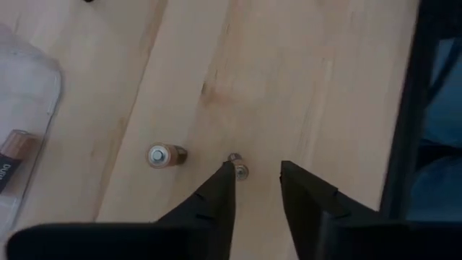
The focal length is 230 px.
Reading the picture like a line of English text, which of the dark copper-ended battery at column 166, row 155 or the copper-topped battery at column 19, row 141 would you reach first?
the copper-topped battery

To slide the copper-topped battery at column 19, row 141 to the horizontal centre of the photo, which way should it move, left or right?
right

